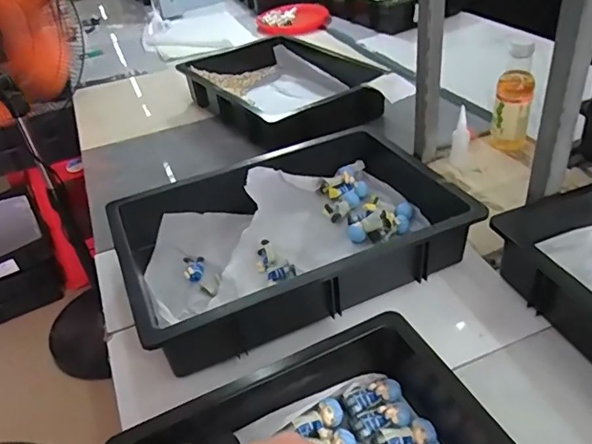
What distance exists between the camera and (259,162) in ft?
2.658

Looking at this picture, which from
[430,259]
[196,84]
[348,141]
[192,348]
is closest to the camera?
[192,348]

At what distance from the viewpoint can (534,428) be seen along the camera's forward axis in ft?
1.751

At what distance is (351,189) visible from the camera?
0.844m

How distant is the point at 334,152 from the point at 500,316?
37.2 cm

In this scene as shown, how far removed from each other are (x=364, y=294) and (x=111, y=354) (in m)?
0.333

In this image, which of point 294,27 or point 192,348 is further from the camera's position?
point 294,27

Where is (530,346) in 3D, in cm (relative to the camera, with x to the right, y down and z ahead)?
(27.6, 14.6, 60.7)

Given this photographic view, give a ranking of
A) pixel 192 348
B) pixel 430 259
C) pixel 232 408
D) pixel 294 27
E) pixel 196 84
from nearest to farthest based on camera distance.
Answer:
pixel 232 408 → pixel 192 348 → pixel 430 259 → pixel 196 84 → pixel 294 27

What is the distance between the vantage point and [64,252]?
6.196 feet

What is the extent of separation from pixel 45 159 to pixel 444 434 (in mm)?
1506

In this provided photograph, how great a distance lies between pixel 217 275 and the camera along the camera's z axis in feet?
2.347

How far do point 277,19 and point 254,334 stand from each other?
1347 millimetres

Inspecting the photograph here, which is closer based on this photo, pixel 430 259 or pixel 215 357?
pixel 215 357

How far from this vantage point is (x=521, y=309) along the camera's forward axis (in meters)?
0.646

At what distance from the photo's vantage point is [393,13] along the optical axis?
1.492 meters

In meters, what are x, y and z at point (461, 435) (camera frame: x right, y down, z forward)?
(0.162, 0.209, 0.504)

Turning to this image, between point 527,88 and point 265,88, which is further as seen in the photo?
point 265,88

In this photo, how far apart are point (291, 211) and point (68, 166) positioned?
1.168 meters

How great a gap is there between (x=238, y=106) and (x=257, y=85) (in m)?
0.231

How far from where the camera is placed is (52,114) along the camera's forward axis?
1.510 metres

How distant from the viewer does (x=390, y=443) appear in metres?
0.500

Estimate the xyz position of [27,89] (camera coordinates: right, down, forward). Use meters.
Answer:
(-0.964, -0.477, 1.854)
